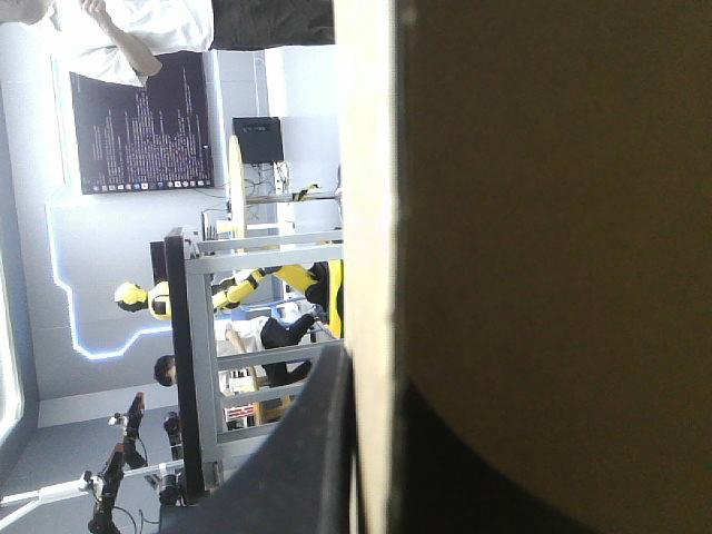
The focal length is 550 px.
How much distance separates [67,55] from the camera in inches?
68.13

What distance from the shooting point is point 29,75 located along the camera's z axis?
13.261 ft

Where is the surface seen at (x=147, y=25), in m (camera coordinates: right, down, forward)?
(-0.620, -0.651, 1.682)

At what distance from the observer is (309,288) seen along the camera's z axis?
121.21 inches

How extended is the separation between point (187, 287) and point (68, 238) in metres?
3.345

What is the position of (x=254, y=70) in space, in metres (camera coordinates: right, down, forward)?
(-0.785, -1.354, 4.421)

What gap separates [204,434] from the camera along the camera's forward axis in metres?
1.472

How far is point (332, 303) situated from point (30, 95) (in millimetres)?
2904

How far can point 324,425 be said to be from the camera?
84 mm

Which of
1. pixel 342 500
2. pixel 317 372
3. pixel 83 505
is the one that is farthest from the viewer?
pixel 83 505

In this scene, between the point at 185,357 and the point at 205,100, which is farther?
the point at 205,100

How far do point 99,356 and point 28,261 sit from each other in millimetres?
919

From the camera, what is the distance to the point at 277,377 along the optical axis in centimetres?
313.6

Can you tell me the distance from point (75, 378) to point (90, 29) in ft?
11.831

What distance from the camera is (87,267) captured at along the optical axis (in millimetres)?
4340

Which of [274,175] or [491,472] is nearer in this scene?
[491,472]

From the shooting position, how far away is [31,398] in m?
4.347
